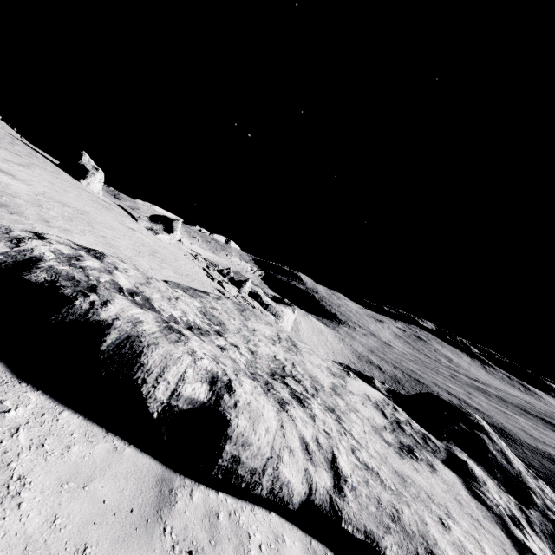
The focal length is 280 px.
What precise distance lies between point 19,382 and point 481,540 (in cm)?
1032

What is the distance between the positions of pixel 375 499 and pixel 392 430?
203 inches

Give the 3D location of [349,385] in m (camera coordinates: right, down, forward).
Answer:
(3.10, 4.63, 11.89)

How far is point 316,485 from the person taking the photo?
4.80 m

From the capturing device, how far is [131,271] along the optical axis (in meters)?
7.23

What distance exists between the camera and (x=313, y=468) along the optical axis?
5.00m

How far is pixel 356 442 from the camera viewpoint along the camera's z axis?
7270 millimetres

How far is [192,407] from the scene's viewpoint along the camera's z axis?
424 centimetres

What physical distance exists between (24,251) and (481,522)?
1280cm

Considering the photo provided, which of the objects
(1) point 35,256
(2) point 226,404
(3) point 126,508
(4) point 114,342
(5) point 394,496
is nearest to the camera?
(3) point 126,508

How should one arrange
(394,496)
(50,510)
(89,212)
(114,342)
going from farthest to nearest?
(89,212)
(394,496)
(114,342)
(50,510)

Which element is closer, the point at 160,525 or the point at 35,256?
the point at 160,525

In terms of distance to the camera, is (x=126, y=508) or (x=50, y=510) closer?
(x=50, y=510)

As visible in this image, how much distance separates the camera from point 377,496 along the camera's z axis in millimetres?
5637

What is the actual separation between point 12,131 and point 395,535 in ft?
173

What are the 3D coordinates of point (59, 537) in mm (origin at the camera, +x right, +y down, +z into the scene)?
(-1930, 2298, 2455)

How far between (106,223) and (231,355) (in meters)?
10.9

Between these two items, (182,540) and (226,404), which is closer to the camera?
(182,540)

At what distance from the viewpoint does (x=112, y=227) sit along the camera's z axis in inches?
540

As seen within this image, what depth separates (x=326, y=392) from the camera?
31.6ft

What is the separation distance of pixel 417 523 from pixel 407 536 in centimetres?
64

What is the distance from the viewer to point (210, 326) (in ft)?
28.6

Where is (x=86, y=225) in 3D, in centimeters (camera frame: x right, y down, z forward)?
(-760, -208, 1102)
